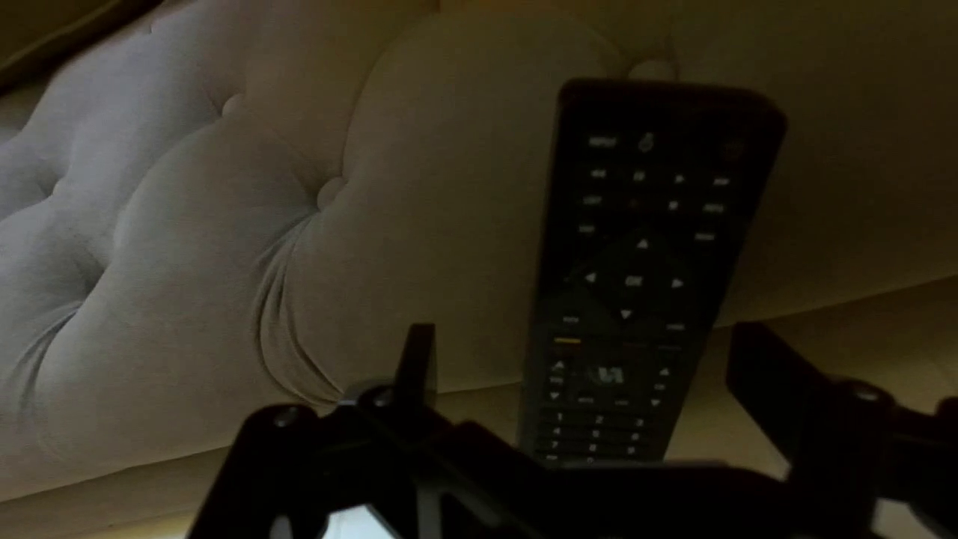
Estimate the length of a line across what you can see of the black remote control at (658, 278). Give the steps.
Physical size ~ 5.5 cm
Edge pixels: (539, 264), (726, 287)
Size in the image = sqrt((726 - 539)**2 + (287 - 264)**2) = 188 px
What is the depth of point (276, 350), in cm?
23.2
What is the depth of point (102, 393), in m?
0.262
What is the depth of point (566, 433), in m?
0.201
